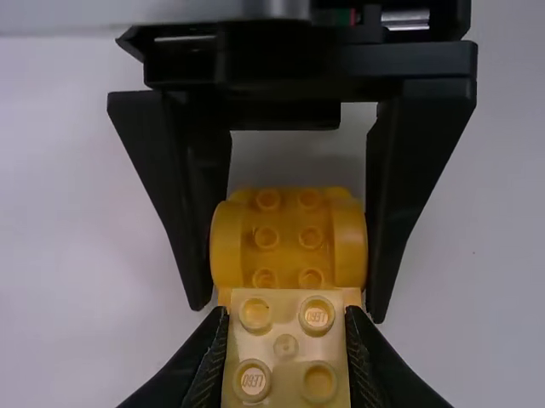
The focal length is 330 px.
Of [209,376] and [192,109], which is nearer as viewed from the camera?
[209,376]

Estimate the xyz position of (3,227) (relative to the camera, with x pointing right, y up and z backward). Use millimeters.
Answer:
(-138, -10, -164)

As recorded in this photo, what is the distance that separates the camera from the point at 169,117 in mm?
99

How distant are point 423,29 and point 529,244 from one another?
0.11m

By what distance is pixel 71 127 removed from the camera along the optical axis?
0.637ft

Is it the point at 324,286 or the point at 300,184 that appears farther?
the point at 300,184

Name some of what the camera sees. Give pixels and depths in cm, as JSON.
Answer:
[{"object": "pale yellow two-by-two brick", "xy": [287, 347], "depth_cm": 9.0}]

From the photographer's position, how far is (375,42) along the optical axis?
8.5 centimetres

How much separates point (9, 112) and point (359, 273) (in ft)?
0.75

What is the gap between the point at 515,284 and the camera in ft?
0.44

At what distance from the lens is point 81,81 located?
214 millimetres

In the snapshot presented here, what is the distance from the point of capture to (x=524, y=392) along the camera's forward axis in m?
0.12

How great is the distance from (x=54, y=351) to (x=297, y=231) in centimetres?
11.1

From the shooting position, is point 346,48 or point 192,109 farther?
point 192,109

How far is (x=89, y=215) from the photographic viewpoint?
164mm

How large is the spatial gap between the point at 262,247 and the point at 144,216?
0.07m

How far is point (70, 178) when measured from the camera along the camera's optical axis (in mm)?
176

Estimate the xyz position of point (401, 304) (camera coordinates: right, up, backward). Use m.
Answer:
(0.049, -0.040, -0.134)
